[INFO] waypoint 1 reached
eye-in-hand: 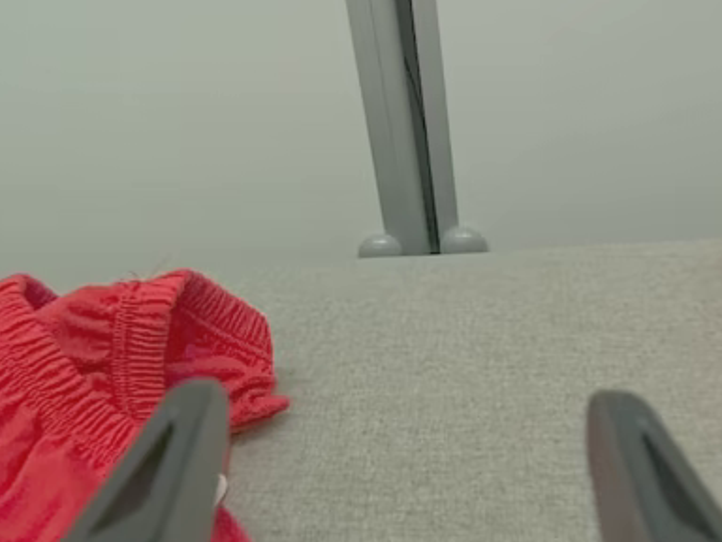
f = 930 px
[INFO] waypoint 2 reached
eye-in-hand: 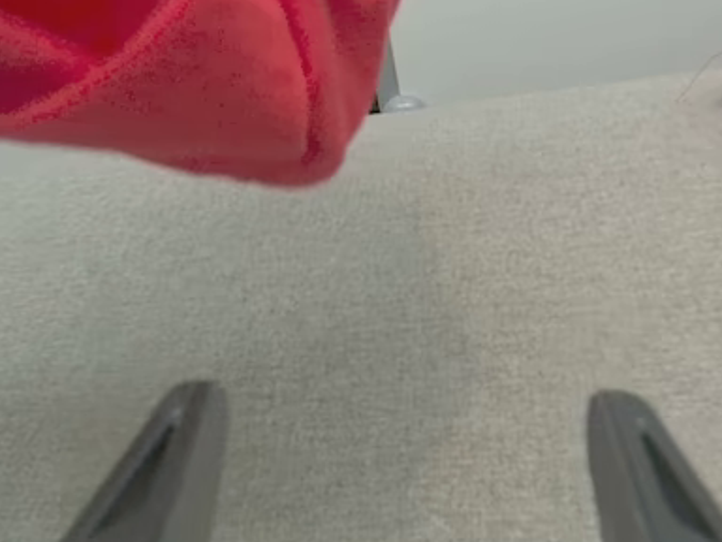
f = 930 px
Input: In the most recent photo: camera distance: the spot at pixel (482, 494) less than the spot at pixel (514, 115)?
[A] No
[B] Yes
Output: B
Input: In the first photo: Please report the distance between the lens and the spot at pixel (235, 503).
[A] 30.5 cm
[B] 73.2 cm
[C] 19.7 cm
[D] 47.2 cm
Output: A
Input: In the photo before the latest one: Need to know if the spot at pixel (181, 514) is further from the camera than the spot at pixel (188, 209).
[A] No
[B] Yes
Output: A
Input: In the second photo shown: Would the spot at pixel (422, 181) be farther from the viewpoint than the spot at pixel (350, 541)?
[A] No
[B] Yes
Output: B
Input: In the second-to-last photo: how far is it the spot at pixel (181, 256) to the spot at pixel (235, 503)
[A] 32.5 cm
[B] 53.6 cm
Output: B
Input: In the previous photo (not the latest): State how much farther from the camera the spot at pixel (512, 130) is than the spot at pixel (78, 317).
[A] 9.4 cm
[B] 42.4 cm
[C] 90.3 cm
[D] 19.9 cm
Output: B
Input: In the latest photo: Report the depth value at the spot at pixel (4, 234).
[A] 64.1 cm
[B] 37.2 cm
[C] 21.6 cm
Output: B
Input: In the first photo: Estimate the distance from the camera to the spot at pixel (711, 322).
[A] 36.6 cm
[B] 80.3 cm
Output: A
